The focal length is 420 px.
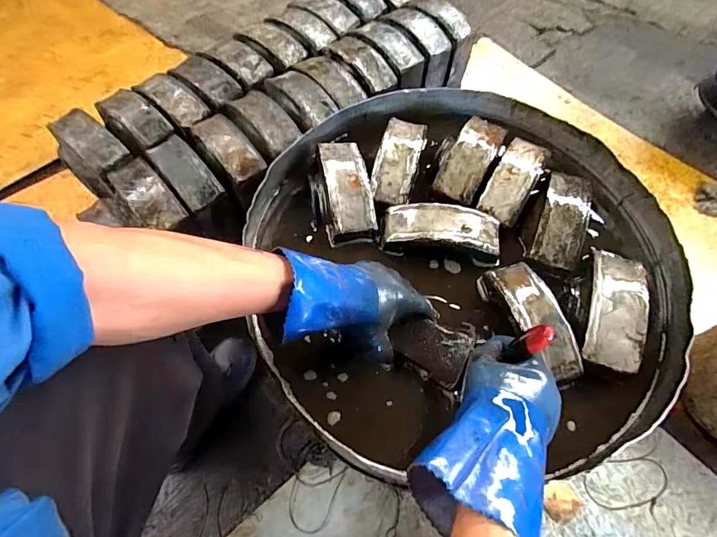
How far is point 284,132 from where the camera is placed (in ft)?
2.275

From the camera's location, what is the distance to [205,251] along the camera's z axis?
36.9cm

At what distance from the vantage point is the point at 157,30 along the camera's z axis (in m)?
1.306

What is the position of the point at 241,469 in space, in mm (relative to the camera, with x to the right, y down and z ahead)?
(-211, 363, 756)

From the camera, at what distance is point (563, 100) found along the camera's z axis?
1.257 meters

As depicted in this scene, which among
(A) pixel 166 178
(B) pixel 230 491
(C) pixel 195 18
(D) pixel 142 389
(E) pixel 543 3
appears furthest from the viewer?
(E) pixel 543 3

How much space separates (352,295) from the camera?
44.7 centimetres

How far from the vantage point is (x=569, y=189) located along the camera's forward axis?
23.64 inches

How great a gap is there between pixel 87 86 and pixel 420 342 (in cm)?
121.4

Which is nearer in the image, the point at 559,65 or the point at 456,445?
the point at 456,445

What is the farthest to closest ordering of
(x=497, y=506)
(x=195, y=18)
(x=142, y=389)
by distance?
(x=195, y=18), (x=142, y=389), (x=497, y=506)

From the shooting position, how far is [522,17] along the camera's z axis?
1.436 m

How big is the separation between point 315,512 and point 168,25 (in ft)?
4.689

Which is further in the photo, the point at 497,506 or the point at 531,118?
the point at 531,118

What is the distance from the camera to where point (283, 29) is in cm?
80.6

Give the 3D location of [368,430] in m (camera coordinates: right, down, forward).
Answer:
(0.012, 0.185, 0.480)

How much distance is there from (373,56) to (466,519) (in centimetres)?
73.4

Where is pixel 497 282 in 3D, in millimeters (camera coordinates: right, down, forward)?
(175, 18, 528)

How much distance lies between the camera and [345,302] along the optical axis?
1.424 feet

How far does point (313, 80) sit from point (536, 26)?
3.574ft

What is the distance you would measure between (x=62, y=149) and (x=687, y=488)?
1.200 meters

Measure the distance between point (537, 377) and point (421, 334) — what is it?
16.8cm

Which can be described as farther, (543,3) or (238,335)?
(543,3)
